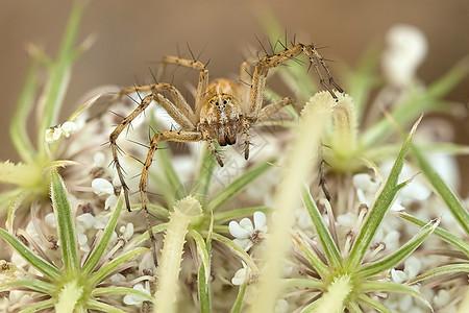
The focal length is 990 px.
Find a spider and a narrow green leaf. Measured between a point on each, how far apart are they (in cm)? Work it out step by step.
Spider: at (212, 106), depth ≈ 7.0 cm
Narrow green leaf: at (379, 208), depth ≈ 6.0 cm
Difference in the image plane ≈ 1.2 cm
Depth difference = 7.0 − 6.0 = 1.0 cm
Total distance = √(difference in the image plane² + depth difference²) = √(1.2² + 1.0²) = 1.6 cm
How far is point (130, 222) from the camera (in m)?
0.065
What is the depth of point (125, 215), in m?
0.066
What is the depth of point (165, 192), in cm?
6.7
